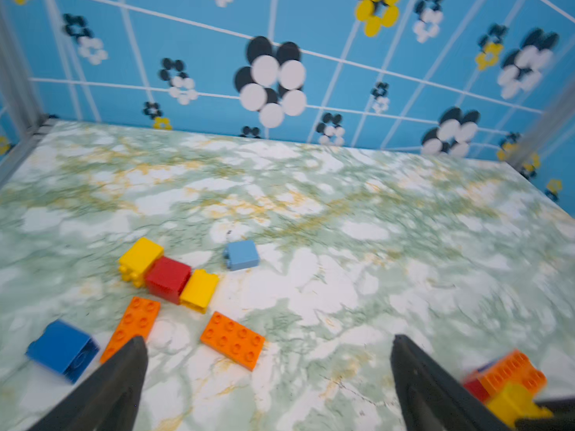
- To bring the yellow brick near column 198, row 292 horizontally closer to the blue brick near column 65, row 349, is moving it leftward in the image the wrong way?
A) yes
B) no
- B)
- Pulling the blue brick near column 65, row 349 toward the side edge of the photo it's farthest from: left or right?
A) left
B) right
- B)
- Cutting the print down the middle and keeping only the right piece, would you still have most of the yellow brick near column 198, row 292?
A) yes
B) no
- B)
